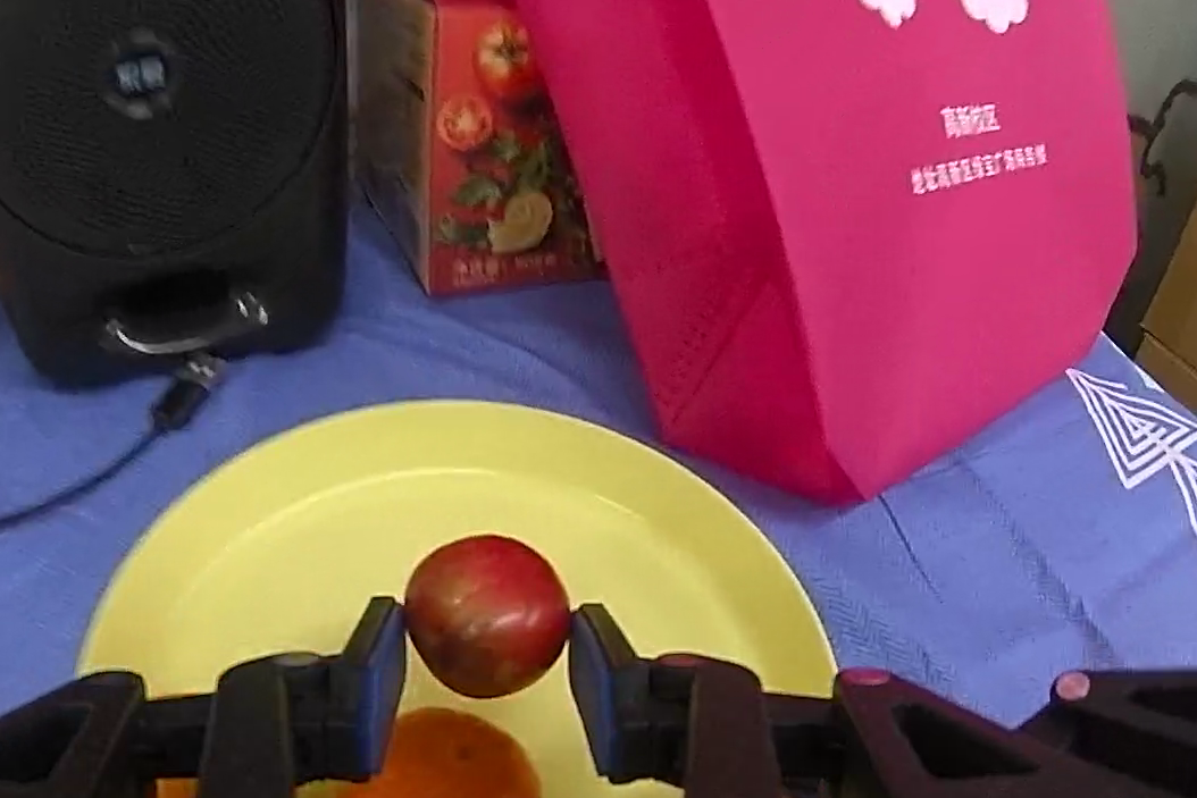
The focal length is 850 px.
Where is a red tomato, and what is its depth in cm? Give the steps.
Position in the image: (486, 629)
Edges: (452, 543), (525, 688)
Size in the image = √((525 − 452)² + (688 − 543)²) = 162 px
Actual size ≈ 2.8 cm
Distance from the camera = focal length × actual size ÷ size in the image = 850 × 2.8 ÷ 162 = 14.7 cm
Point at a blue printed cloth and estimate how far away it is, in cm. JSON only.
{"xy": [1023, 553], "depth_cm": 25.0}
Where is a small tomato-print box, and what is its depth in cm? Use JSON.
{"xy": [490, 144], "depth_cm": 29.0}
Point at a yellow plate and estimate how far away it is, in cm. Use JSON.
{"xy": [455, 485], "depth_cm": 24.8}
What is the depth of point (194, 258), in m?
0.255
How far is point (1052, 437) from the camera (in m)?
0.297
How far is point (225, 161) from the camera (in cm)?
24.1
